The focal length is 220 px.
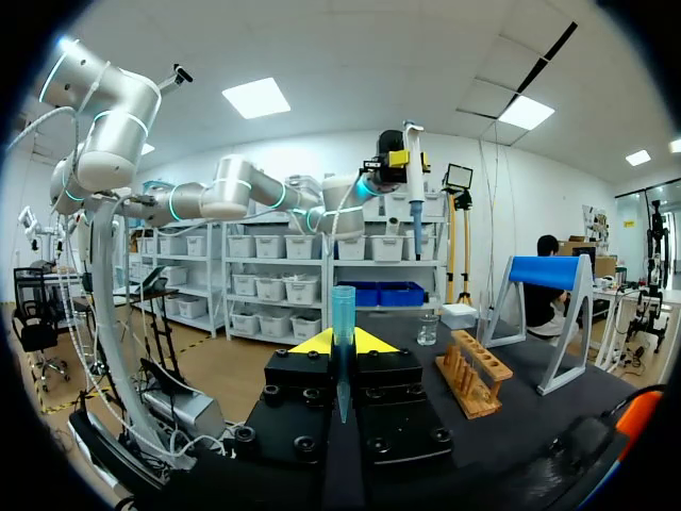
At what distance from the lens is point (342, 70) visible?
155.7cm

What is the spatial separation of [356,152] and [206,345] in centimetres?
290.3

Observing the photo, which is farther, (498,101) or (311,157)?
(311,157)

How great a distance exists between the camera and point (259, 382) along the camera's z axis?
4.794 ft

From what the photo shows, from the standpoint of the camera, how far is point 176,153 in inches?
108.32

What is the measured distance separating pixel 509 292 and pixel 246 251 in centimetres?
328.7

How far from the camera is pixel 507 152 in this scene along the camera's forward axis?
2466mm

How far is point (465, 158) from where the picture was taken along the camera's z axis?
99.17 inches

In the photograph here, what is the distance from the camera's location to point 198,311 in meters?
2.486

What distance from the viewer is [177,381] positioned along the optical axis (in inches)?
26.90

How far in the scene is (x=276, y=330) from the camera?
2.166m

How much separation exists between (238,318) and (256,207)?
122.1 cm

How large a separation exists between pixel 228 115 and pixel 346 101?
143.1cm

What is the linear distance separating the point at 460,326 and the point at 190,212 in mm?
974

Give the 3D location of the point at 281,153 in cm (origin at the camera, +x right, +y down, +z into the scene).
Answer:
(-86.0, -127.9, 276.1)

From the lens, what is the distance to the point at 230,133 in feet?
8.310

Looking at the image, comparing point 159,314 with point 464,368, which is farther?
point 159,314

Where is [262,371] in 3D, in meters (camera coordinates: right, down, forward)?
(-0.722, 1.066, 1.654)

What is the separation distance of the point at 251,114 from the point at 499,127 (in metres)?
3.081

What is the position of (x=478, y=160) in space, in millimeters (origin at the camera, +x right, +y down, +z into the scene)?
(1812, -1203, 2500)

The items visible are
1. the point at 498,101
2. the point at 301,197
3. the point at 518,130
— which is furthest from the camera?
the point at 518,130

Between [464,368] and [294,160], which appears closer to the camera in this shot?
[464,368]

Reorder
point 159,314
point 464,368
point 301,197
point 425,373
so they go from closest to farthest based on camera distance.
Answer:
point 464,368, point 425,373, point 301,197, point 159,314
